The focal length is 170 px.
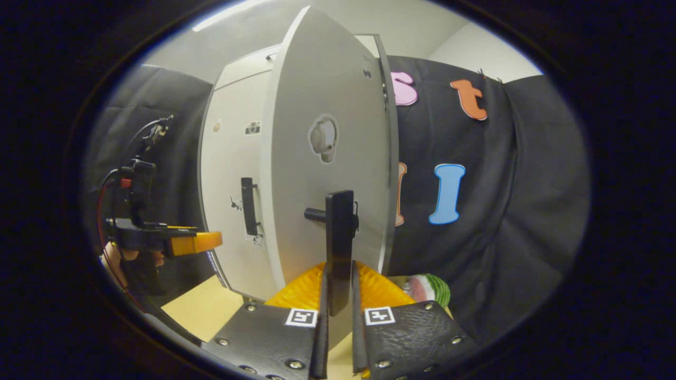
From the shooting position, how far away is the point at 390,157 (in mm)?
271

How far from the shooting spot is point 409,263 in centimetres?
62.0

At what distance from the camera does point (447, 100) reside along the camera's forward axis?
468 mm

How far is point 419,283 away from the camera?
0.498 metres

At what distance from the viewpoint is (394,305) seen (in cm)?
7.0

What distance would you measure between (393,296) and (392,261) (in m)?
0.632

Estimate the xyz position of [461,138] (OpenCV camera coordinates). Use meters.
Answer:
(0.458, -0.237, 0.479)

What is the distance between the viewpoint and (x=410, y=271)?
63.1cm

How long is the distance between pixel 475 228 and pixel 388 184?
549 mm

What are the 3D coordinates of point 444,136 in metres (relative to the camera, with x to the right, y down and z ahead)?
(0.389, -0.239, 0.499)

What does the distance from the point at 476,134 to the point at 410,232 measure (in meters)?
0.516

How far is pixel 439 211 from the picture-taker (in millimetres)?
544

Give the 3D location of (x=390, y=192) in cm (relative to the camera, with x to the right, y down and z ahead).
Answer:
(8.7, -0.3, 28.0)

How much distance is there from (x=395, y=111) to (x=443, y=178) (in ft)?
1.280

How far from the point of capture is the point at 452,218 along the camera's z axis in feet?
1.752

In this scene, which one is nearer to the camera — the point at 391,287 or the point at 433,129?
the point at 391,287

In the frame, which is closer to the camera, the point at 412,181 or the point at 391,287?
the point at 391,287

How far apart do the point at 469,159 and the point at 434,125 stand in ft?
0.635

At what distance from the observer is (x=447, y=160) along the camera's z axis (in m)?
0.508

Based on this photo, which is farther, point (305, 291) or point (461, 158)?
point (461, 158)
